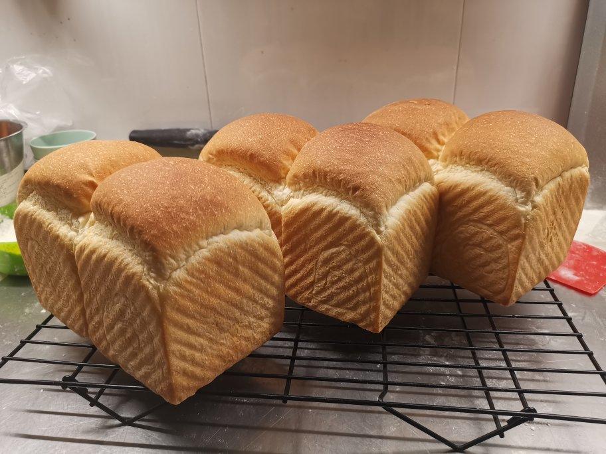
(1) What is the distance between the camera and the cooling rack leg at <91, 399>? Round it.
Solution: 38 centimetres
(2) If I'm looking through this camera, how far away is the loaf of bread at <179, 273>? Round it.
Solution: 33 centimetres
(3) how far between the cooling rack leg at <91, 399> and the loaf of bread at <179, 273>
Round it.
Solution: 12 centimetres
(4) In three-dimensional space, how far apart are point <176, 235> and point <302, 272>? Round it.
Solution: 12 centimetres
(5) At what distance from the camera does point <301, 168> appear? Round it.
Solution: 40 centimetres
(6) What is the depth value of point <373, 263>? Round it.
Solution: 38 centimetres
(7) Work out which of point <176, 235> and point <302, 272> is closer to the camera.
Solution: Point <176, 235>
